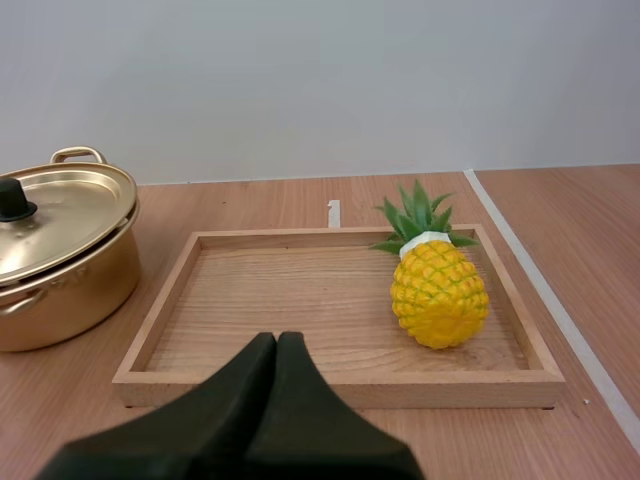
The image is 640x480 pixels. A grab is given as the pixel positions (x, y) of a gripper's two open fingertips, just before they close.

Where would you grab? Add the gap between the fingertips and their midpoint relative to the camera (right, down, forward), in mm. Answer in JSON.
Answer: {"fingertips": [[374, 286], [505, 309]], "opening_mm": 82, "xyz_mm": [74, 35, 250]}

